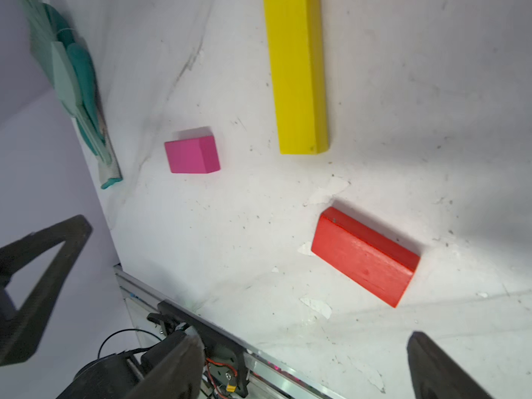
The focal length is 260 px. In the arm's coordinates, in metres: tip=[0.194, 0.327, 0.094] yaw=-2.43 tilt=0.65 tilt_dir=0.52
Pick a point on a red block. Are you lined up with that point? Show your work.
Red block: pixel (379, 265)
Where the gripper would land if lowered straight down: (374, 265)
Error right in the image ≈ 0.002 m
Error up in the image ≈ 0.001 m
Image right, in the arm's axes = (cos(yaw), sin(yaw)) = (cos(-2.43), sin(-2.43)) = (-0.757, -0.653)
Image up, in the arm's axes = (-sin(yaw), cos(yaw)) = (0.653, -0.757)
Move = error right · image right + error up · image up = 0.002 · (-0.757, -0.653) + 0.001 · (0.653, -0.757) = (-0.001, -0.002) m
Goal = tip + move = (0.194, 0.327) + (-0.001, -0.002) = (0.193, 0.325) m
Distance to move = √((-0.001)² + (-0.002)²) = 0.002 m
Lined up (within 0.02 m)? 0.002 < 0.02, so yes
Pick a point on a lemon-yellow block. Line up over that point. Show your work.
Lemon-yellow block: pixel (293, 22)
Where the gripper would land if lowered straight down: (374, 265)
Error right in the image ≈ -0.055 m
Error up in the image ≈ 0.117 m
Image right, in the arm's axes = (cos(yaw), sin(yaw)) = (cos(-2.43), sin(-2.43)) = (-0.757, -0.653)
Image up, in the arm's axes = (-sin(yaw), cos(yaw)) = (0.653, -0.757)
Move = error right · image right + error up · image up = -0.055 · (-0.757, -0.653) + 0.117 · (0.653, -0.757) = (0.118, -0.053) m
Goal = tip + move = (0.194, 0.327) + (0.118, -0.053) = (0.312, 0.274) m
Distance to move = √(0.118² + (-0.053)²) = 0.129 m
Already lined up (within 0.02 m)? 0.129 ≥ 0.02, so no
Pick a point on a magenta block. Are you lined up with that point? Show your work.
Magenta block: pixel (190, 154)
Where the gripper would land if lowered straight down: (374, 265)
Error right in the image ≈ -0.169 m
Error up in the image ≈ 0.040 m
Image right, in the arm's axes = (cos(yaw), sin(yaw)) = (cos(-2.43), sin(-2.43)) = (-0.757, -0.653)
Image up, in the arm's axes = (-sin(yaw), cos(yaw)) = (0.653, -0.757)
Move = error right · image right + error up · image up = -0.169 · (-0.757, -0.653) + 0.040 · (0.653, -0.757) = (0.154, 0.080) m
Goal = tip + move = (0.194, 0.327) + (0.154, 0.080) = (0.348, 0.407) m
Distance to move = √(0.154² + 0.080²) = 0.174 m
Lined up (within 0.02 m)? 0.174 ≥ 0.02, so no
